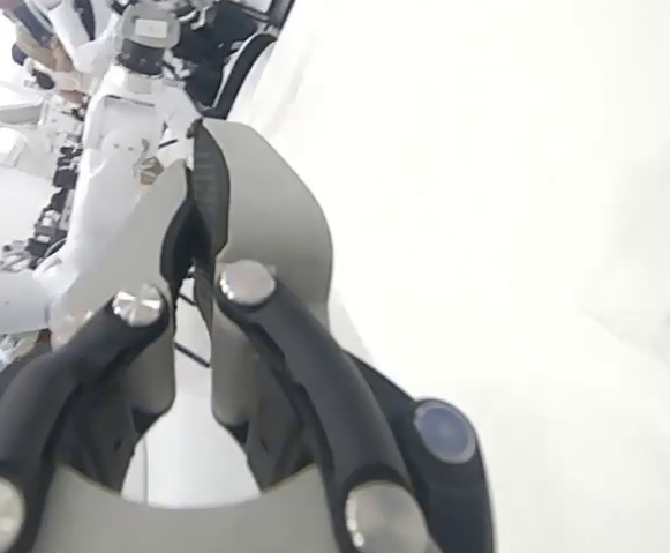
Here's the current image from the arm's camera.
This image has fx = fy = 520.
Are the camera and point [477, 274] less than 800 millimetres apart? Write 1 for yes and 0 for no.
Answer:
1
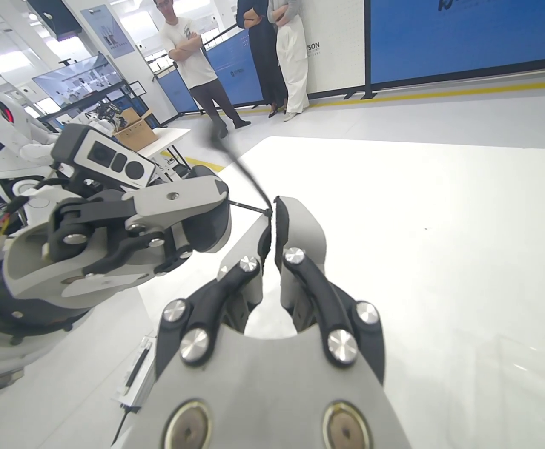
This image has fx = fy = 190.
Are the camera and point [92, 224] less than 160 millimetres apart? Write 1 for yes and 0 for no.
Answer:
1
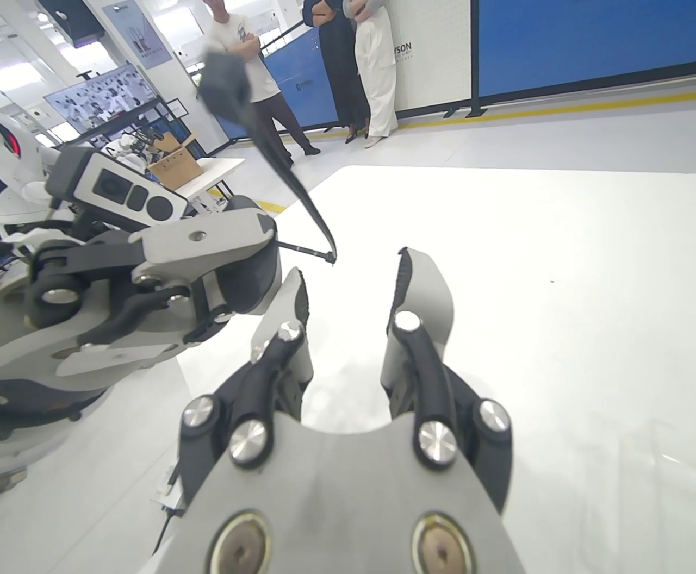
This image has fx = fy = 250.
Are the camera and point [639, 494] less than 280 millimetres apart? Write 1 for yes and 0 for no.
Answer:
1
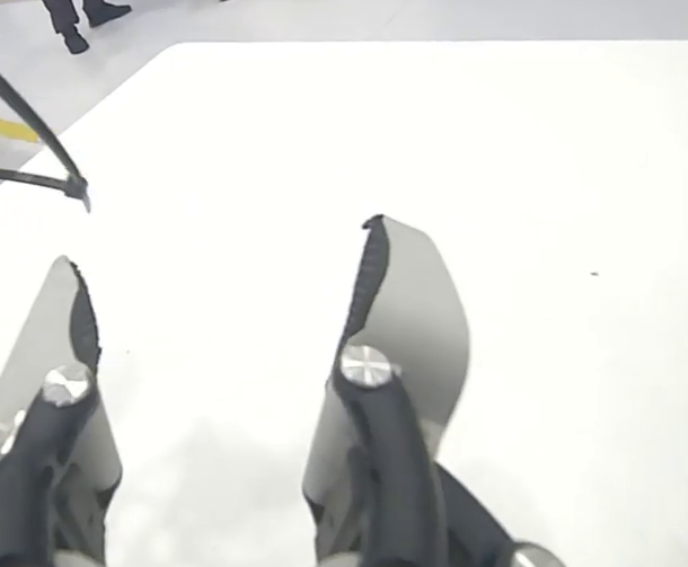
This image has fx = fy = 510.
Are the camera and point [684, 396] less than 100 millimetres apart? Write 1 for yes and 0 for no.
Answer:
0
